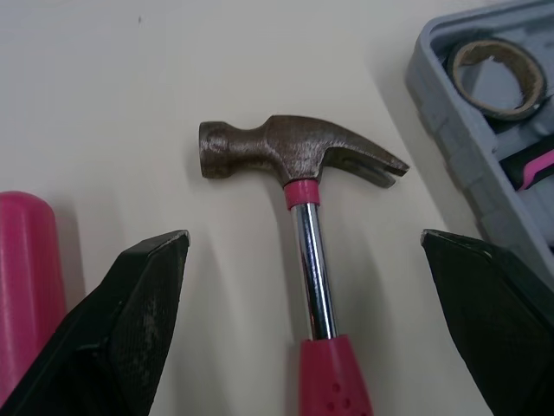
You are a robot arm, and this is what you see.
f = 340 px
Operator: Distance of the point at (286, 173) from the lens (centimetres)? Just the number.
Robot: 12.1
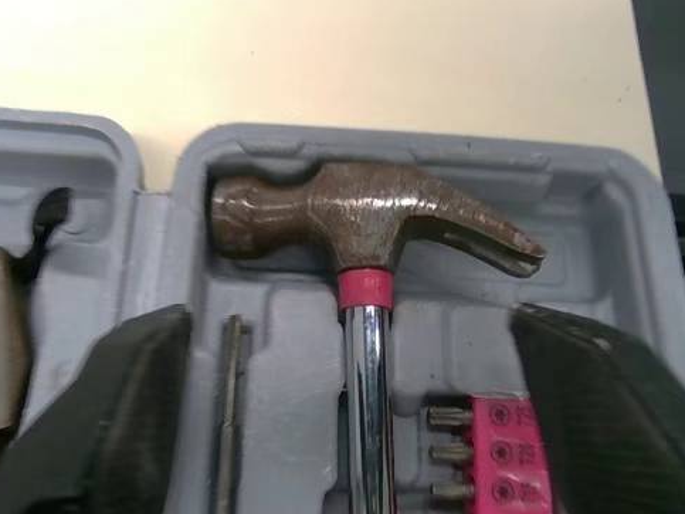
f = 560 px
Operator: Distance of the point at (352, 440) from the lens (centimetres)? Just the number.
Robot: 12.2
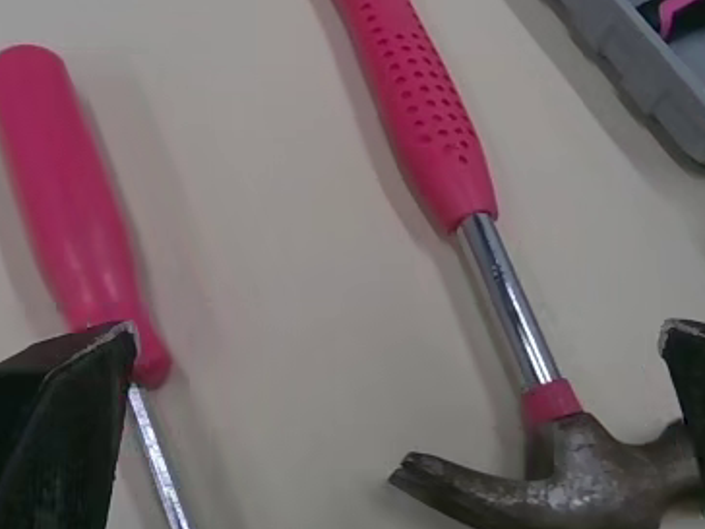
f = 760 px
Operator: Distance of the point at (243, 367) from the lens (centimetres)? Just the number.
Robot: 16.7
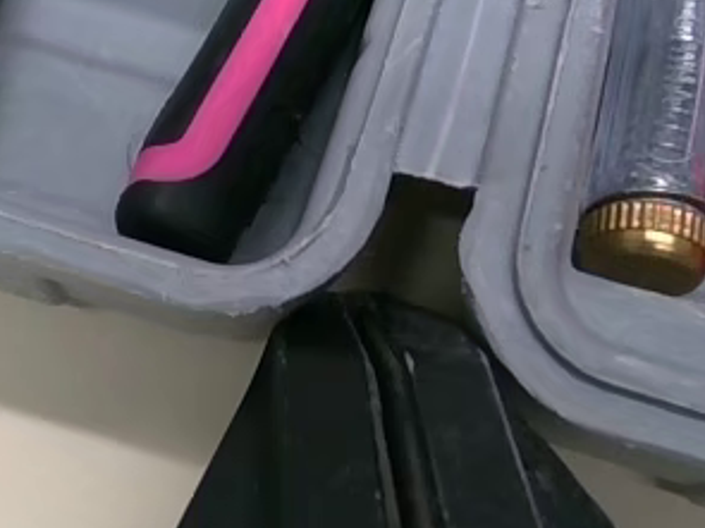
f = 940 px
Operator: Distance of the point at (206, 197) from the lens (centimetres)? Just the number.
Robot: 8.4
